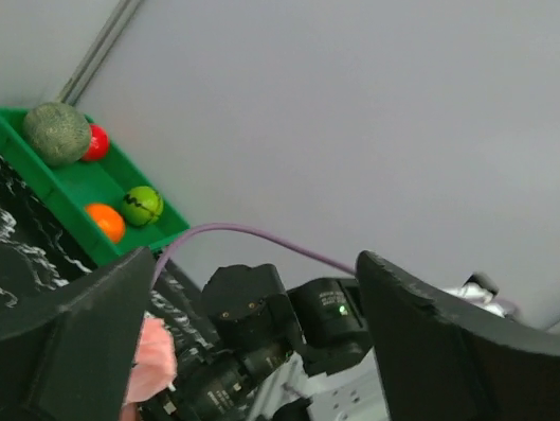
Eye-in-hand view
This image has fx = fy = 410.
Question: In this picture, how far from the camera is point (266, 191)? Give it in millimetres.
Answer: 861 mm

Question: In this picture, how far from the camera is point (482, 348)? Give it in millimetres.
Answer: 70 mm

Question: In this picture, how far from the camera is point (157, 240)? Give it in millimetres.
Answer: 863 mm

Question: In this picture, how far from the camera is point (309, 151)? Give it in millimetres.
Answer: 823 mm

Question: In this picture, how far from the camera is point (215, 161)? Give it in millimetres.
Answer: 872 mm

